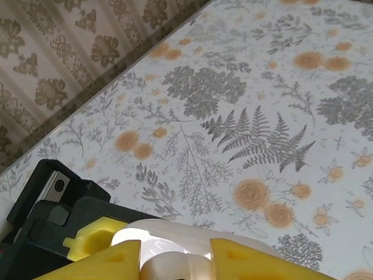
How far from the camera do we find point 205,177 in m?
0.43

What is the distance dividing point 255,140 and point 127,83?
282mm

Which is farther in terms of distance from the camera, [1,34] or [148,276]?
[1,34]

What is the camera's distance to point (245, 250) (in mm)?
83

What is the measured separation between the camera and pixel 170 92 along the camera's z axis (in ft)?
1.80

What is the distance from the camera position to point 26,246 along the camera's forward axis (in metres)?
0.13

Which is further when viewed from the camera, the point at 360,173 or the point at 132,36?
the point at 132,36

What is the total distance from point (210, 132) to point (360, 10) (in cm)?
32.3

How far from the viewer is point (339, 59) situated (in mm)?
480

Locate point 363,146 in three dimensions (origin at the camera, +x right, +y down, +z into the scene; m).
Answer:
(0.209, 0.008, 0.388)

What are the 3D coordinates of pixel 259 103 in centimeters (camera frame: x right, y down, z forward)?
(10.6, -5.3, 47.5)

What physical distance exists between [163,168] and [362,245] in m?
0.25

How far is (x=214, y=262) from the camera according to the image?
8.0 cm

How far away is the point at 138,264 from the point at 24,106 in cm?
61.1

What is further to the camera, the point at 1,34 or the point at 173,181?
the point at 1,34

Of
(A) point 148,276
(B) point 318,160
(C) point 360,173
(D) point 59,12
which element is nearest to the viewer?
(A) point 148,276

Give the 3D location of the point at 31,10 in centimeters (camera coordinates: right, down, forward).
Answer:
(-26.8, -22.3, 53.7)

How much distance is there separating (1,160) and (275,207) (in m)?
0.53

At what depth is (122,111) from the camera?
0.56 m

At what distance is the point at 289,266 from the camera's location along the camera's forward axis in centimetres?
7.5

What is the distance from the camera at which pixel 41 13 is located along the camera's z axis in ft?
1.80

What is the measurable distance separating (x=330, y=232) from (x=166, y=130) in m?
0.26

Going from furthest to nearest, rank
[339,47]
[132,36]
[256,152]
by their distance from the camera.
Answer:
[132,36]
[339,47]
[256,152]
